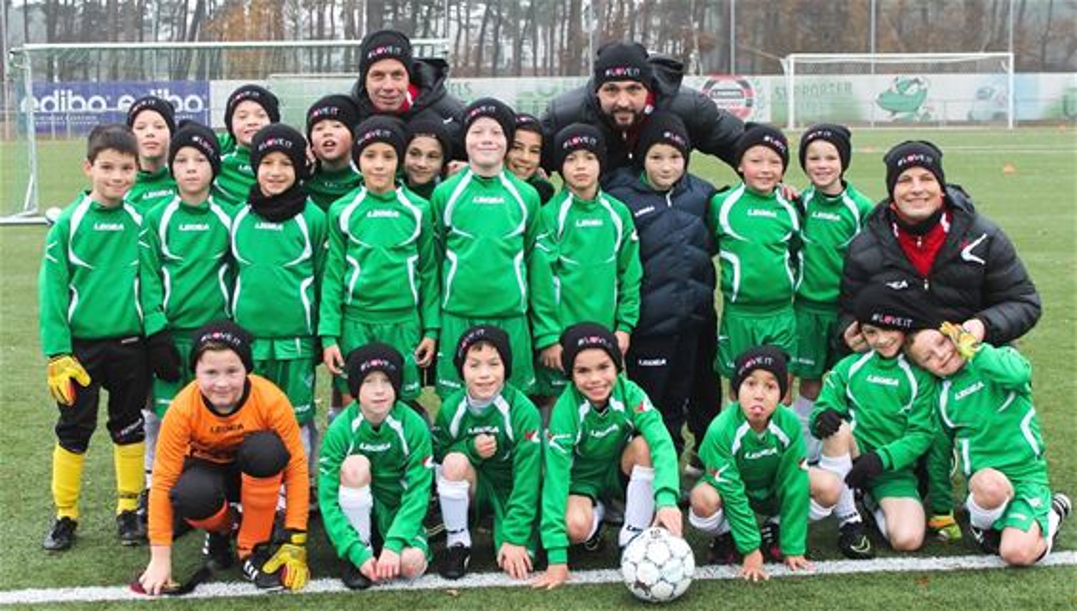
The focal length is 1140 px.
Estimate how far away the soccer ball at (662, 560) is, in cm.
376.2
